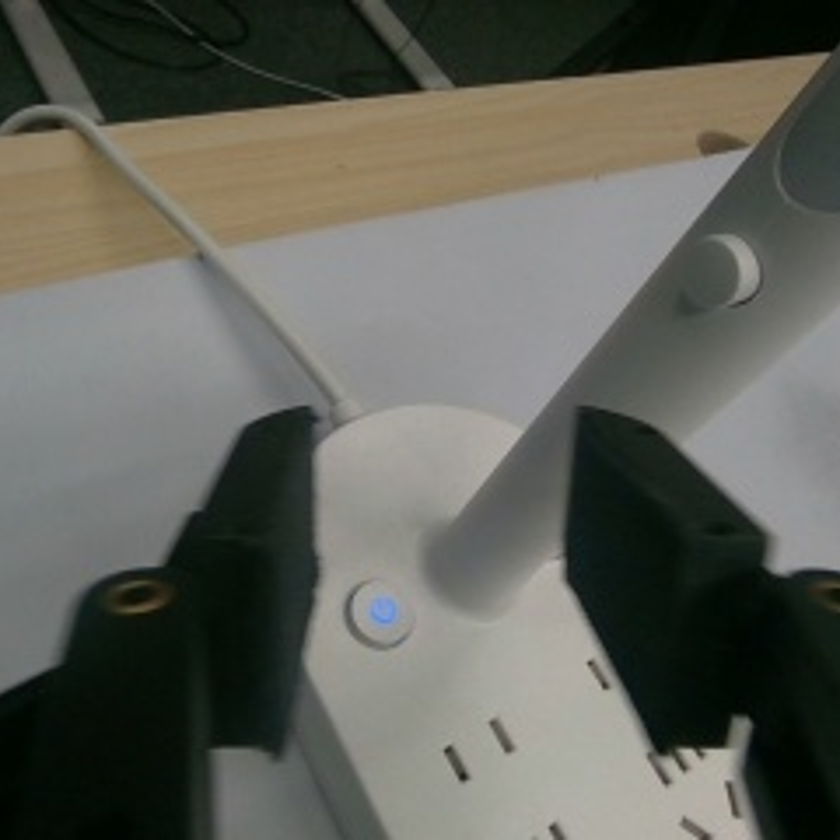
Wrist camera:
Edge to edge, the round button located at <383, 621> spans 15 millimetres.
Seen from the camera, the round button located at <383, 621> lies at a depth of 173 millimetres.
